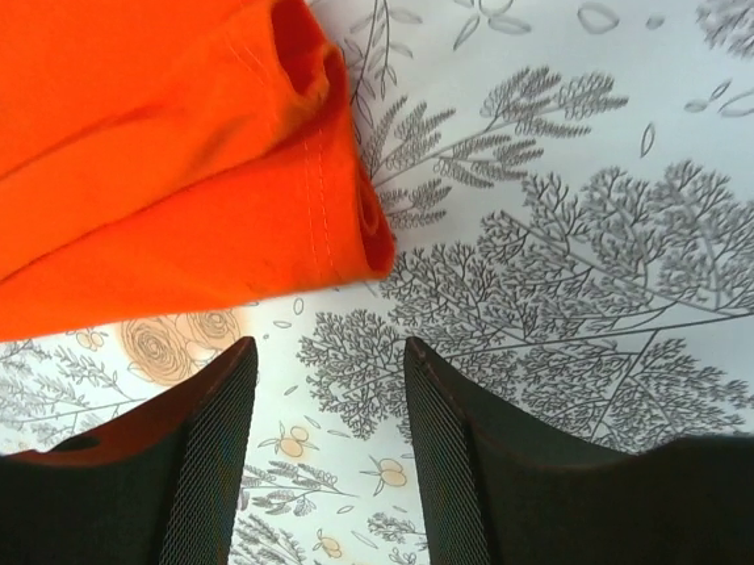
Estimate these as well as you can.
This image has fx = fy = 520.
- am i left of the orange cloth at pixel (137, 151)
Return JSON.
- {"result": false}
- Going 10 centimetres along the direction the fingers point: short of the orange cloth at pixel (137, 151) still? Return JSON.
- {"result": false}
